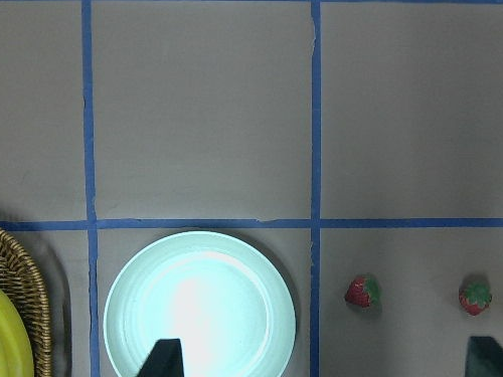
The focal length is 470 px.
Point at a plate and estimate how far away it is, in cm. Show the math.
Position in the image: (204, 290)
Endpoints: (118, 275), (283, 369)
Apparent size = √((283 − 118)² + (369 − 275)²) = 190 px
Physical size ≈ 19.9 cm
Depth = focal length × physical size ÷ apparent size = 470 × 19.9 ÷ 190 = 49.2 cm
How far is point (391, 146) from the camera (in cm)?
50.4
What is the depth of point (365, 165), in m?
0.504
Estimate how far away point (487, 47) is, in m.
0.499
